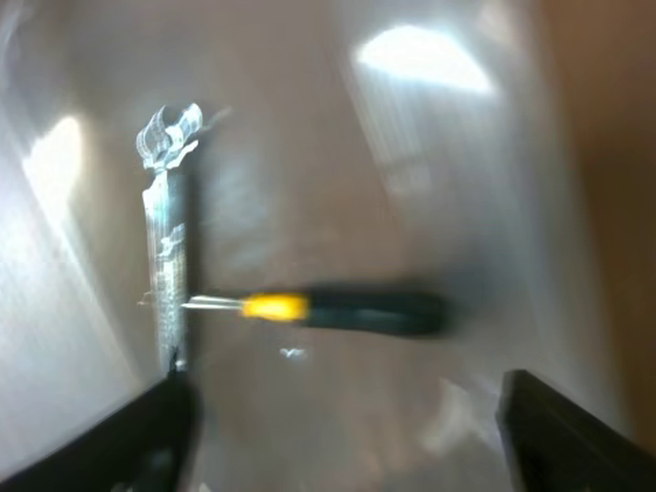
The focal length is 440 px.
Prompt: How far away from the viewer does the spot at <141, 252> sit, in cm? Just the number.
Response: 23.0

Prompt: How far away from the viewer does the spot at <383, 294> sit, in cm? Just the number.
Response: 24.4

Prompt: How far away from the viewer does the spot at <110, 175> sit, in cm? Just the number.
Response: 22.3

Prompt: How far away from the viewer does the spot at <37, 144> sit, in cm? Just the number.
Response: 21.9

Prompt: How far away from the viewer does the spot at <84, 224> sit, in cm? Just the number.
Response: 22.5

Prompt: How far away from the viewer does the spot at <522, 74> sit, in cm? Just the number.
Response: 23.6

